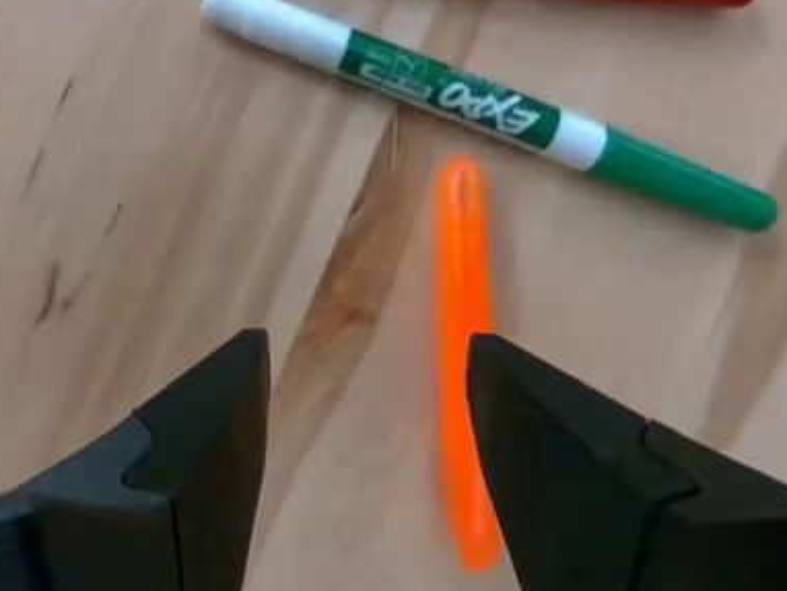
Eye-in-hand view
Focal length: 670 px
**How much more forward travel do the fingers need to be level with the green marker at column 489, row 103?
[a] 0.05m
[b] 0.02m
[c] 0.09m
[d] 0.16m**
[a] 0.05m

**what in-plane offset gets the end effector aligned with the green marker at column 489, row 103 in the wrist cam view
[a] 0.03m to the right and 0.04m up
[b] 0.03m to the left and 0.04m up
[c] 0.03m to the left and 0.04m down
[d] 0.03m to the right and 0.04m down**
[a] 0.03m to the right and 0.04m up

